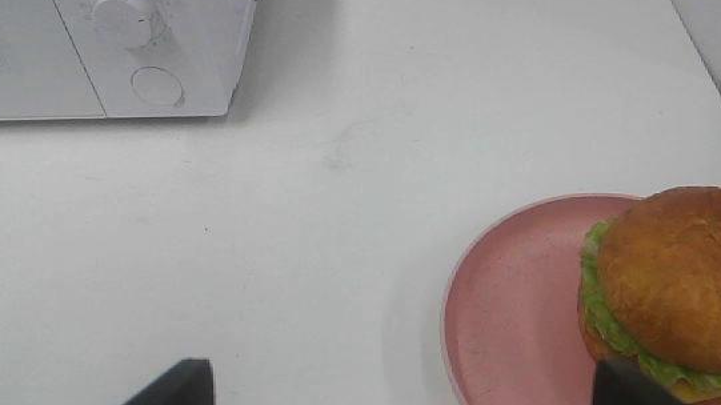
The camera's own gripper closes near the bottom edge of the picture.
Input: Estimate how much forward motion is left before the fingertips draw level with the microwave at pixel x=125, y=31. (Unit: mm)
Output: 355 mm
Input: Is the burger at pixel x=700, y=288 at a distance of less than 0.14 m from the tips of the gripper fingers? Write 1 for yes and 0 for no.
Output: 0
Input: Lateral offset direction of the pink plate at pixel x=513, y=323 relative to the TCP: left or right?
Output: right
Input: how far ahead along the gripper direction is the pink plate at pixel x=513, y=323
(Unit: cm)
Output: 25.1 cm
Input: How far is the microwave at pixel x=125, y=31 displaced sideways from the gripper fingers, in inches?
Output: 6.8 in left
